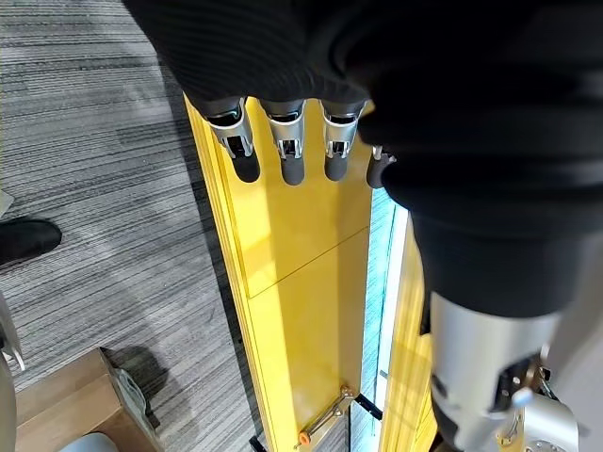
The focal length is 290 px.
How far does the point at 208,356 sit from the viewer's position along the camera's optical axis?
2.811 ft

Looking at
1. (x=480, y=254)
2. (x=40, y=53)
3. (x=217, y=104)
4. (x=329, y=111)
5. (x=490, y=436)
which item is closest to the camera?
(x=480, y=254)

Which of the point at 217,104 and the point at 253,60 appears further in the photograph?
the point at 217,104

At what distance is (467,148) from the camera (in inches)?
1.97

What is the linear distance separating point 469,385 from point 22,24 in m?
0.711

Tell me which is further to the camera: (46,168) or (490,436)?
(46,168)

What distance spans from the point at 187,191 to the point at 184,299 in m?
0.275

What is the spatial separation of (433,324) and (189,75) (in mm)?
90

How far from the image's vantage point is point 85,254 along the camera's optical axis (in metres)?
0.575

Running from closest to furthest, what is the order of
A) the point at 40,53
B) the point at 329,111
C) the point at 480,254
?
the point at 480,254 < the point at 329,111 < the point at 40,53

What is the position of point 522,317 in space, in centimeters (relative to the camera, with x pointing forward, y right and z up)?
(6.1, 4.4, -1.5)

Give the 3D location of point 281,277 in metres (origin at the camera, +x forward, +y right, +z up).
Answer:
(0.702, -0.064, -0.082)

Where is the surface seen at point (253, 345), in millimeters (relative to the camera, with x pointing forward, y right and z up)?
(699, -129, -243)

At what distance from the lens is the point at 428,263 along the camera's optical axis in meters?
0.069

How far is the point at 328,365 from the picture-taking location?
1028 mm

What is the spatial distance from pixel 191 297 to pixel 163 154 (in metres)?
0.355

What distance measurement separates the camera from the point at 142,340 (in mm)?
697

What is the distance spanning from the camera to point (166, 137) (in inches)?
24.54

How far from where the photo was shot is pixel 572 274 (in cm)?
5.5

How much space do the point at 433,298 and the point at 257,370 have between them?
0.754 metres

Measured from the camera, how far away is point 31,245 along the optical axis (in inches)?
19.58

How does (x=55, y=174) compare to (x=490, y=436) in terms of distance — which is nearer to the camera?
(x=490, y=436)

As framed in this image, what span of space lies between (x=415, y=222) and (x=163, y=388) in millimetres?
896
